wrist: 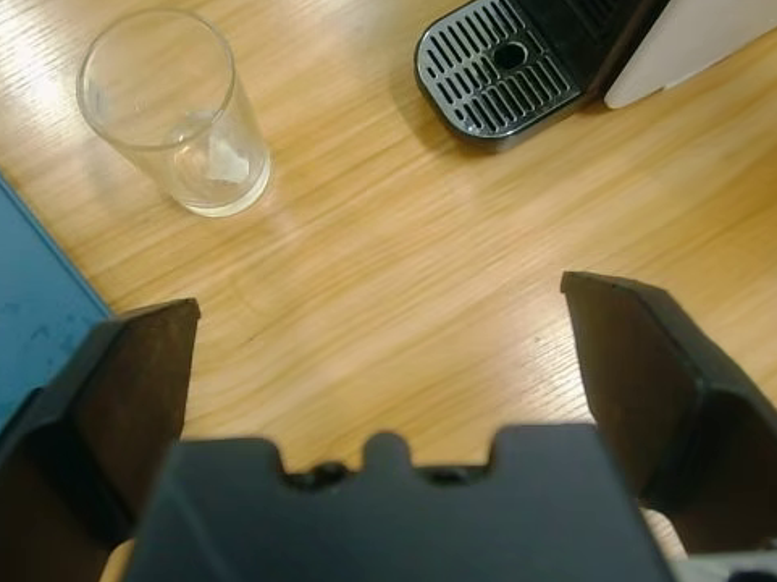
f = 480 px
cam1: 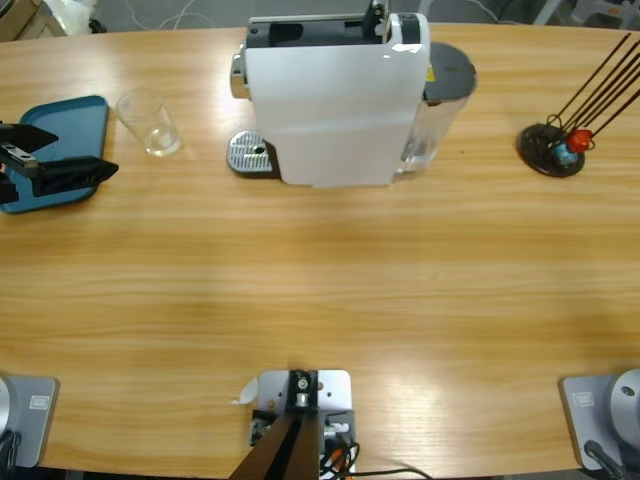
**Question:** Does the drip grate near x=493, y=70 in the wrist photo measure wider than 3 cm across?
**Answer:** Yes.

